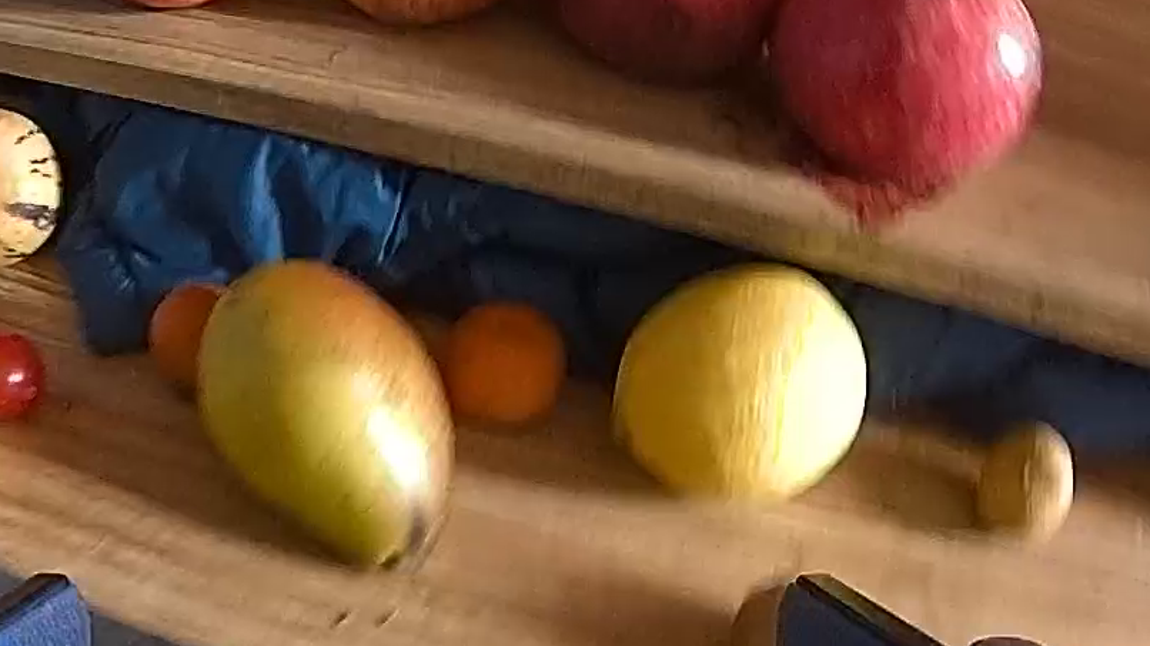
**Does the round yellow citrus have a width larger than 14cm?**
no

